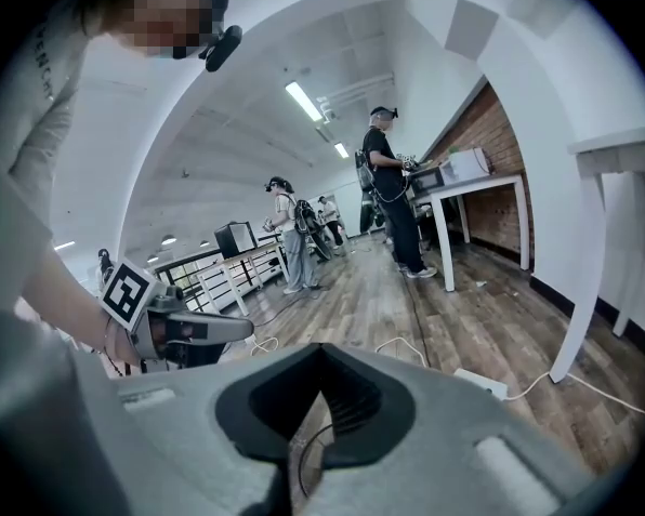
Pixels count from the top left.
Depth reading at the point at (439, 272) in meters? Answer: 1.43 m
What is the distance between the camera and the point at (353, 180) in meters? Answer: 5.50 m
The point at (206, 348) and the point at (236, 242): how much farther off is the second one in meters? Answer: 2.10 m
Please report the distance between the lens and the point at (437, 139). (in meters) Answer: 1.64 m
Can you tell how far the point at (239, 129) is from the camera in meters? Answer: 2.64 m
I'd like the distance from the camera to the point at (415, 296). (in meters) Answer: 1.20 m
